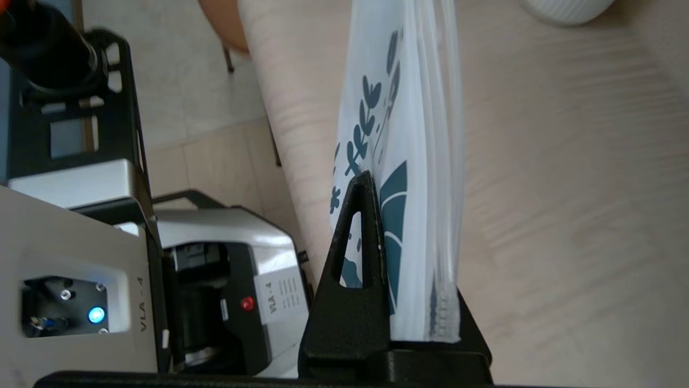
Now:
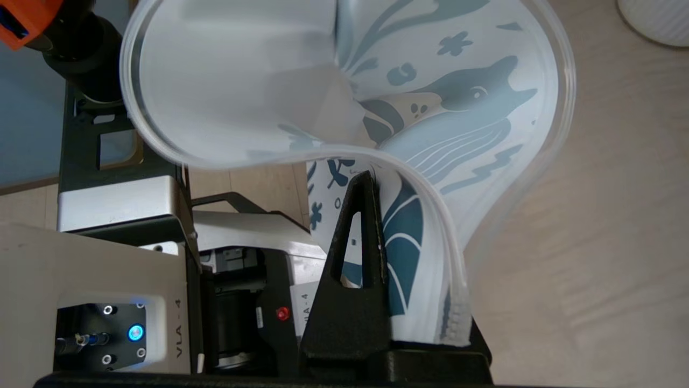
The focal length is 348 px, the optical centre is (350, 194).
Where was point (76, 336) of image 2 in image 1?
[32, 319]
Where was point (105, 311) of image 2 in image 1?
[63, 296]
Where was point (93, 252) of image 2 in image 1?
[54, 217]
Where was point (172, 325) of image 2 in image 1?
[135, 299]
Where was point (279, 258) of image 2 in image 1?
[242, 251]
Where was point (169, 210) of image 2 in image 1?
[128, 192]
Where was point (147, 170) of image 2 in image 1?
[103, 154]
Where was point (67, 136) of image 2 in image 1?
[12, 124]
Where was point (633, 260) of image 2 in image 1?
[539, 193]
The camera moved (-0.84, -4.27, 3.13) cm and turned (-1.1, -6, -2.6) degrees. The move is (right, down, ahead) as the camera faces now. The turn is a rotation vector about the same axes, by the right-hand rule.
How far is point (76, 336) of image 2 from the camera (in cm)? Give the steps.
Same point in image 1: (32, 319)
Lens distortion: too large to triangulate
Depth by eye ≈ 37.7 cm
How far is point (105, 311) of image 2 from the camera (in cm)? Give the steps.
Same point in image 1: (63, 296)
Lens distortion: too large to triangulate
Depth by eye ≈ 41.3 cm
